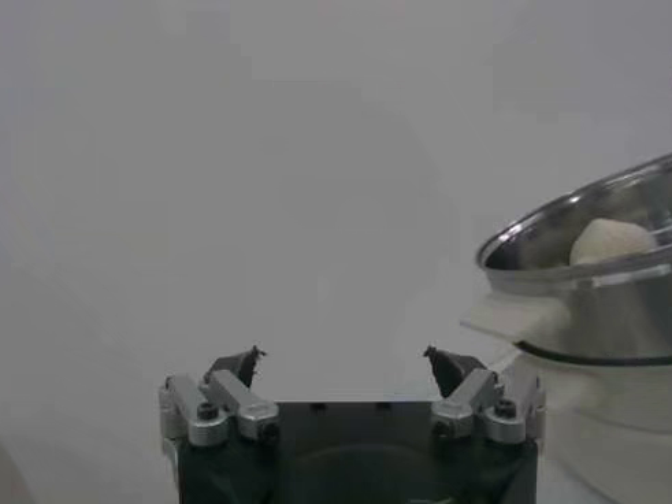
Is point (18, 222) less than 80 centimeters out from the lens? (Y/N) Y.
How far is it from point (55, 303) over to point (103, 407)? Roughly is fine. 16 centimeters.
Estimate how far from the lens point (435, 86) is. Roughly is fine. 64 centimeters.
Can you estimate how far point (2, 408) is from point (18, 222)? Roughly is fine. 25 centimeters.
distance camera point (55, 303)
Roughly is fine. 57 centimeters.
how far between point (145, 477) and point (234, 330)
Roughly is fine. 24 centimeters.
